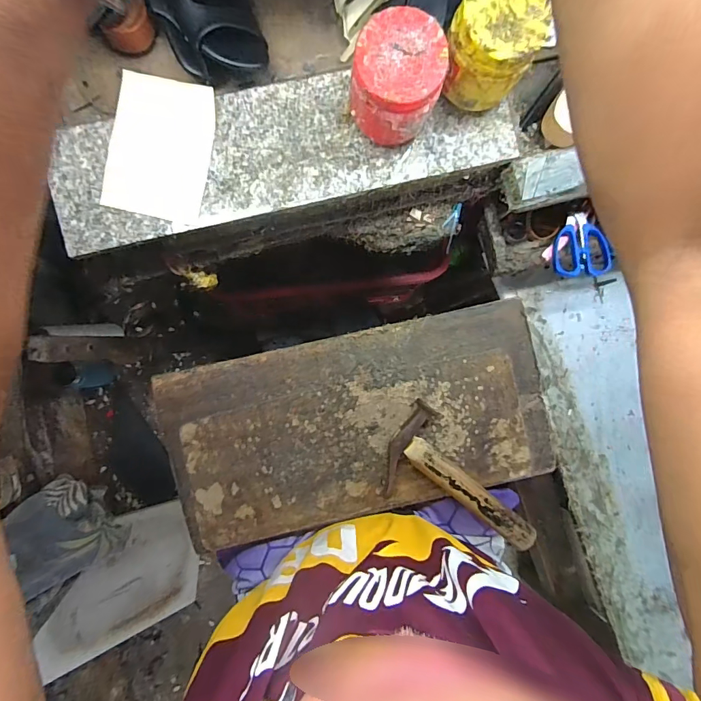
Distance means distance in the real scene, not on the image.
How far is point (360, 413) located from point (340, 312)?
492 millimetres

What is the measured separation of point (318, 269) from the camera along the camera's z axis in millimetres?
960

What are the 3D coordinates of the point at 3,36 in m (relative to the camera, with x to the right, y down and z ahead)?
(-0.119, -0.108, 0.139)

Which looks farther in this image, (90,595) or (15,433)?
(90,595)

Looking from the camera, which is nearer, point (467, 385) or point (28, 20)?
point (28, 20)

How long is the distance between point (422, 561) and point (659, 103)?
39.1cm

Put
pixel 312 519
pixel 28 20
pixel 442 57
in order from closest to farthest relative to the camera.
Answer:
pixel 28 20, pixel 442 57, pixel 312 519

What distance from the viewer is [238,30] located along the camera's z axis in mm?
470

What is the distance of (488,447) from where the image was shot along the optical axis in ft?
1.822

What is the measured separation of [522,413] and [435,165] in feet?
1.148

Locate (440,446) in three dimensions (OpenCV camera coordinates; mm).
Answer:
(124, 131, 554)

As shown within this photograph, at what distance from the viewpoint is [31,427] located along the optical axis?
0.864m

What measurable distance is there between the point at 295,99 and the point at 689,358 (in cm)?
49.5

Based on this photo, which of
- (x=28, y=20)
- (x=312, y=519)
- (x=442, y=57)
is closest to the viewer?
(x=28, y=20)

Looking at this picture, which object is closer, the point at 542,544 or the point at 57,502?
the point at 57,502

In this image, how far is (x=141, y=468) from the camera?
1105 mm

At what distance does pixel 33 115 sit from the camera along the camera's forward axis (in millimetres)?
166

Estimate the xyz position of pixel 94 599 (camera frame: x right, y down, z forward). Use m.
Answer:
(-0.535, 0.521, 0.845)

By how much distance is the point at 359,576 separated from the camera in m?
0.348

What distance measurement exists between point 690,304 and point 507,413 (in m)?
0.400

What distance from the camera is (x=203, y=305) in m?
1.119

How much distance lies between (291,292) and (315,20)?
54.7cm

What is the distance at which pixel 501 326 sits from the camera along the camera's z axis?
1.820 feet
